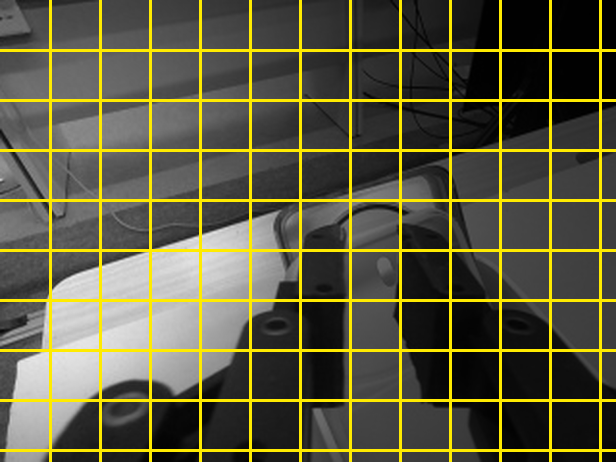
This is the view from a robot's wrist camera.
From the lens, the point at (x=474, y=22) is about 162.4cm away.
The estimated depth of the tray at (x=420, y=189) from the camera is 17.5cm.
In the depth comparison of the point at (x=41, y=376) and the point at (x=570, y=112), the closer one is the point at (x=41, y=376).
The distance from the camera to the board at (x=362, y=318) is 16.5cm.
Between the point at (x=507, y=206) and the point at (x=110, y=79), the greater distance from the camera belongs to the point at (x=110, y=79).
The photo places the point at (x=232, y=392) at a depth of 5.6cm.
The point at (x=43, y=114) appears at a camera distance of 137.5cm.
